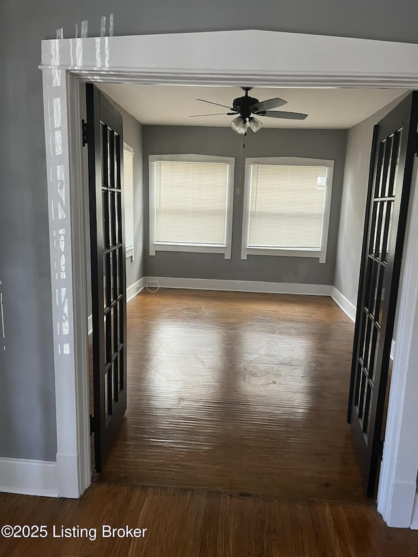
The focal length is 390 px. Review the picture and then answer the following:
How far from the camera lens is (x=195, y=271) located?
22.9ft

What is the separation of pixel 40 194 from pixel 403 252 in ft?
5.61

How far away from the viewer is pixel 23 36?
169cm

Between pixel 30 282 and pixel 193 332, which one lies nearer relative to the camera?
pixel 30 282

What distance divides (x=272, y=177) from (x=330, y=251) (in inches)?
62.8

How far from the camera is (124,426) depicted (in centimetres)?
276

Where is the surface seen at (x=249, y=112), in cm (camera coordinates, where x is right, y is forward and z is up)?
(41, 404, 170)

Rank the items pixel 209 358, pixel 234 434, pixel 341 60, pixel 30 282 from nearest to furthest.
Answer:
pixel 341 60, pixel 30 282, pixel 234 434, pixel 209 358

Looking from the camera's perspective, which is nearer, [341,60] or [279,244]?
[341,60]

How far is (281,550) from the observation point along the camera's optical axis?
179 centimetres

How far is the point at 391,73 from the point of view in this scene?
1606 mm

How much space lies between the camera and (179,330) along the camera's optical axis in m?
4.87

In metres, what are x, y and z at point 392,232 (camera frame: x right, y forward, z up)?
(0.90, 1.92, 0.22)

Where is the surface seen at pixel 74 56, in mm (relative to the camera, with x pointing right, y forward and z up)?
(-570, 1661, 938)

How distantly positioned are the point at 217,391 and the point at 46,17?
9.01 feet

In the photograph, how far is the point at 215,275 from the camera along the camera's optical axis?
273 inches

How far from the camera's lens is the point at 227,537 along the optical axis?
1851 millimetres

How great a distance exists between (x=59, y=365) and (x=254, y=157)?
5372 mm

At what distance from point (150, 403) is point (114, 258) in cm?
129

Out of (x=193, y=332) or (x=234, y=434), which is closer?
(x=234, y=434)

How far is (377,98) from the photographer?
443 cm

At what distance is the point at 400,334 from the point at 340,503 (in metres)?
0.99

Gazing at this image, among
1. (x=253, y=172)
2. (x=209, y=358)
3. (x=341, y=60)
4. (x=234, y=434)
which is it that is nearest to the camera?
(x=341, y=60)
